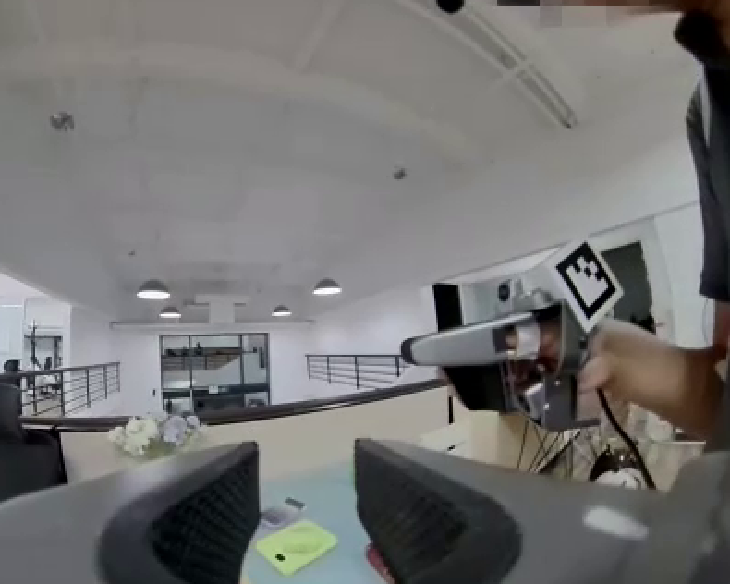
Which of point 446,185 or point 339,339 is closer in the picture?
point 446,185

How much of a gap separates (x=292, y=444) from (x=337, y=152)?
3225 mm

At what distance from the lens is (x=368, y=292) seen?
5821mm

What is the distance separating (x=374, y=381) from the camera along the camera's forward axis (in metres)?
5.873

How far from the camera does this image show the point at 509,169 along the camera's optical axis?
348.7 cm

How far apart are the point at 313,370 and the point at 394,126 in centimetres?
638.8

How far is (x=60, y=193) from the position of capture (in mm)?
2029

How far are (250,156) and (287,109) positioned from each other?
764 mm

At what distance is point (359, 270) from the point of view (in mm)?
5803

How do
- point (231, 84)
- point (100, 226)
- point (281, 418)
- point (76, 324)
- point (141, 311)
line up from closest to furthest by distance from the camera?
point (281, 418)
point (231, 84)
point (100, 226)
point (76, 324)
point (141, 311)

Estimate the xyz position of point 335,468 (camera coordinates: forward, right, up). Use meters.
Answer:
(1.017, -0.095, -0.727)

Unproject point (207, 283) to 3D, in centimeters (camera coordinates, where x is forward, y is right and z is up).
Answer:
(583.8, -367.6, 23.4)

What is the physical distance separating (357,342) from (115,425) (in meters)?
5.965

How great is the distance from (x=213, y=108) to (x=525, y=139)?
372.4 centimetres

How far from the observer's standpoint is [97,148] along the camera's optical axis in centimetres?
193.0

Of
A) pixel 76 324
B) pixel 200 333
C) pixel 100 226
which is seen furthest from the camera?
pixel 200 333

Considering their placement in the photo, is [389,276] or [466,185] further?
[389,276]

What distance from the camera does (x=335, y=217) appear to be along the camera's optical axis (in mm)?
4548

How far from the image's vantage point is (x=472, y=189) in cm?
388.8

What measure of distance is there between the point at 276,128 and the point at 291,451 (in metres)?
3.009

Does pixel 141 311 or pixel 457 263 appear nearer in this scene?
pixel 457 263

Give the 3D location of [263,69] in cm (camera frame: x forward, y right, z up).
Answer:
(195.7, -77.9, 197.5)

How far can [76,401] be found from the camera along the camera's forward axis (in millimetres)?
2965
